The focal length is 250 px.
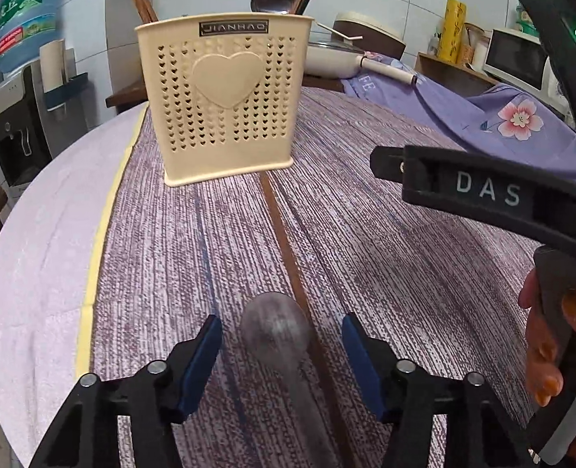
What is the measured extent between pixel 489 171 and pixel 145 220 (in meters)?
0.22

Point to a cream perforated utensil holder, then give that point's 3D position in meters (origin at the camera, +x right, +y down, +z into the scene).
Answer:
(218, 95), at (-0.055, -0.113, 0.177)

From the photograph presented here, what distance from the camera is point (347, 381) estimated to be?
11.3cm

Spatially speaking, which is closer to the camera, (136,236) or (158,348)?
(158,348)

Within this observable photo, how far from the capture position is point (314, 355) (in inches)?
4.87

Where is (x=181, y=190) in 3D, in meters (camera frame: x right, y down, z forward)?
(-0.098, -0.042, 0.218)

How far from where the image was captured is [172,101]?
0.17 m

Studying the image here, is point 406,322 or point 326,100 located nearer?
point 406,322

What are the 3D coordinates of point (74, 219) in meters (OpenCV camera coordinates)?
(-0.211, -0.019, 0.183)

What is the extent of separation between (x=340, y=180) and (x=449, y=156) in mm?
185

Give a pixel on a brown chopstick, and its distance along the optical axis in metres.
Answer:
(296, 272), 0.163 metres

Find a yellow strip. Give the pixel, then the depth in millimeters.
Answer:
[107, 223], 183 millimeters

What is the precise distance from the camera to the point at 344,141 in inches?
12.55

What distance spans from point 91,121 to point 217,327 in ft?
3.51

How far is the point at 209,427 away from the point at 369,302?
4.66 inches

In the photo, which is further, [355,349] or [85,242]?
[85,242]

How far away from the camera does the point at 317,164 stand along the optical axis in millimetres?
266

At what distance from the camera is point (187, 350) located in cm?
8.0

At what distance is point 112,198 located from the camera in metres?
0.21

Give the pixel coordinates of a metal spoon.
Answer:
[279,338]

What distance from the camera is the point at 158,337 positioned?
0.398 feet
